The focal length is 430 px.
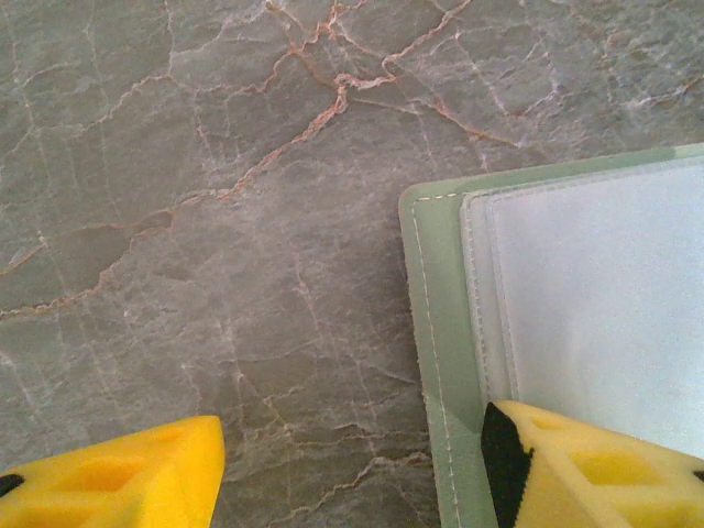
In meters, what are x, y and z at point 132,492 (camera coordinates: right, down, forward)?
(-0.030, 0.032, 0.060)

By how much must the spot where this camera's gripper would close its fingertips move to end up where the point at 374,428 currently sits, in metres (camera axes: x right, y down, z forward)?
(0.005, 0.004, 0.008)

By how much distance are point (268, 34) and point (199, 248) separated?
0.186ft

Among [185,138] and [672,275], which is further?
[185,138]

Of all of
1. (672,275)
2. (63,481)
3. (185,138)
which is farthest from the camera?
(185,138)

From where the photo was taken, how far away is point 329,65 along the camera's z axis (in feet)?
0.349

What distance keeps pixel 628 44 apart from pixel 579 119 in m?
0.020

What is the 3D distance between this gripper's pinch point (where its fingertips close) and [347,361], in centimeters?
1.5

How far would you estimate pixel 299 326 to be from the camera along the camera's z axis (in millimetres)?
105

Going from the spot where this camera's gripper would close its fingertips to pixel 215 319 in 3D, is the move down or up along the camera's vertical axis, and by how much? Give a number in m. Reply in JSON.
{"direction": "up", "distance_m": 0.021}

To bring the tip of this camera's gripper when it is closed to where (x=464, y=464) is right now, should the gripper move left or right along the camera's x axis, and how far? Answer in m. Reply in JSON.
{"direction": "right", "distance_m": 0.026}

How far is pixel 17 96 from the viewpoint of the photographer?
4.62 inches

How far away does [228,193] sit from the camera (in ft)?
0.356

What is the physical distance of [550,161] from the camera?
3.88 inches

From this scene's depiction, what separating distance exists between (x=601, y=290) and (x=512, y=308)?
0.019 metres

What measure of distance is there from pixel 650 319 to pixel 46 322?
0.479ft

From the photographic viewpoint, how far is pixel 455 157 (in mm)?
102

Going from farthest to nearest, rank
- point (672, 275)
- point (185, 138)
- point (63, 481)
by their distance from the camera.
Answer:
point (185, 138) > point (672, 275) > point (63, 481)

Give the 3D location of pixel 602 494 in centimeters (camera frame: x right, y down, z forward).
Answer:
(3.4, 3.0, 5.7)

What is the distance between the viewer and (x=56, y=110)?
0.116 metres

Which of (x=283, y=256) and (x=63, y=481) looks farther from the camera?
(x=283, y=256)

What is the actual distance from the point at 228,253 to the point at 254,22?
0.194 ft

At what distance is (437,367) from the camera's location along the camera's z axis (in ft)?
0.328

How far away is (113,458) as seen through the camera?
0.233 feet

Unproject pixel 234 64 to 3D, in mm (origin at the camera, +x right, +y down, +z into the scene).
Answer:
(-28, -51, 110)
